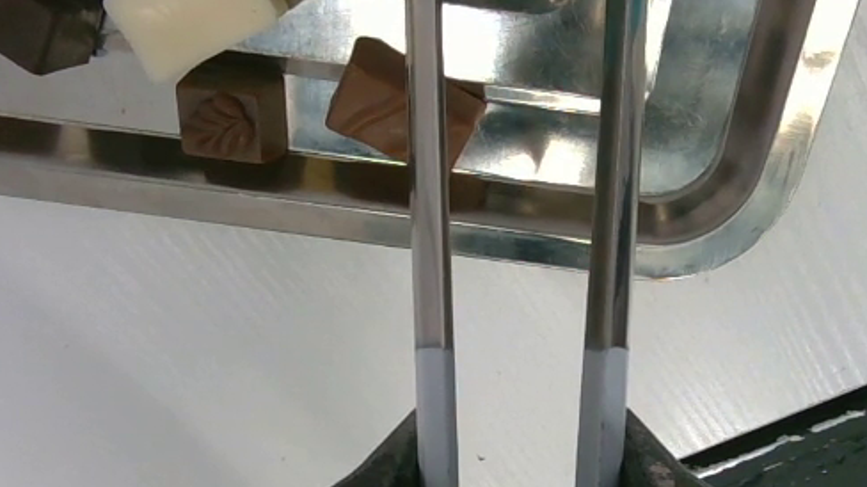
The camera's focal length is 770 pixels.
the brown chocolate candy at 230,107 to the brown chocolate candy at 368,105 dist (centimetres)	3
